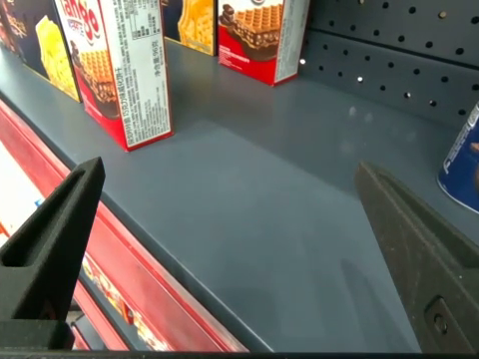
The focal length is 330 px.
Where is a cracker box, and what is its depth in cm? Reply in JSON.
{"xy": [261, 24], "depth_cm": 38.5}
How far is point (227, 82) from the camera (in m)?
0.41
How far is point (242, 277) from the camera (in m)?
0.21
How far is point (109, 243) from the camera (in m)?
0.26
